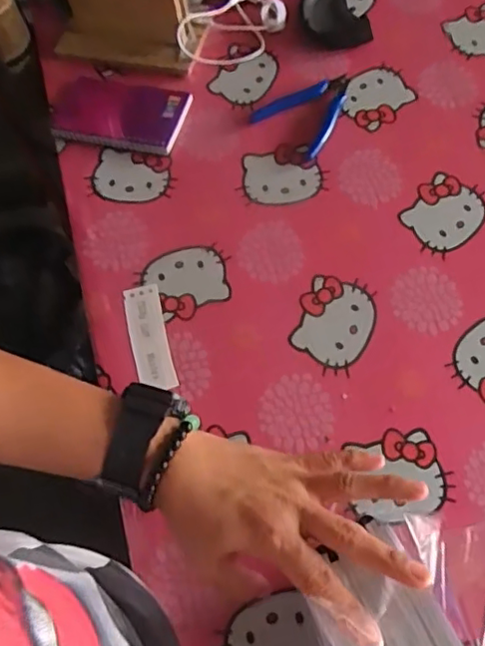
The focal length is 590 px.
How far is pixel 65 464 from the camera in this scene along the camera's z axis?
34.6 cm

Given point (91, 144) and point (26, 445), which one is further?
point (91, 144)

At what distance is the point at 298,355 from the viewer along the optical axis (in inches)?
20.44

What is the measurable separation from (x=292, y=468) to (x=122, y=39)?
56.8 centimetres

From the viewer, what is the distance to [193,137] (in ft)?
2.124

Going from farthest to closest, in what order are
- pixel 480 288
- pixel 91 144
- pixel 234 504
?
pixel 91 144
pixel 480 288
pixel 234 504

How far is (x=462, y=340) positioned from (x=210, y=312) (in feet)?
0.746

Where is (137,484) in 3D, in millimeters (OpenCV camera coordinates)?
(-60, 93, 342)

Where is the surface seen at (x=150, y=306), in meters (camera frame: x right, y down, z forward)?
(-0.085, -0.015, 0.560)

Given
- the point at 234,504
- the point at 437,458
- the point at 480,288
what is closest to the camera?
the point at 234,504

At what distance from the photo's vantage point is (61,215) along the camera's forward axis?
1634 millimetres

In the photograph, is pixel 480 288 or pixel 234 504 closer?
pixel 234 504

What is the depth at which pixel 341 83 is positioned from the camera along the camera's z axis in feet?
2.118

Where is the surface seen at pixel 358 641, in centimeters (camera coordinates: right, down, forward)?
(6.0, 16.4, 29.4)

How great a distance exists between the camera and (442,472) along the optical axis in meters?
0.460

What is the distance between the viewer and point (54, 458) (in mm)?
346

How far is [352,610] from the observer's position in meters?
0.298

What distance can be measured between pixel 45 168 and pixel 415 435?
4.767ft

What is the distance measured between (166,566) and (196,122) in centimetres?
45.1

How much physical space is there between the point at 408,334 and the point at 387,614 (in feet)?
0.879

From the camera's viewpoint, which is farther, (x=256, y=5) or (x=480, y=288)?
(x=256, y=5)

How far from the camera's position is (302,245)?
0.563 meters

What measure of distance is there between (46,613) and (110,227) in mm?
418
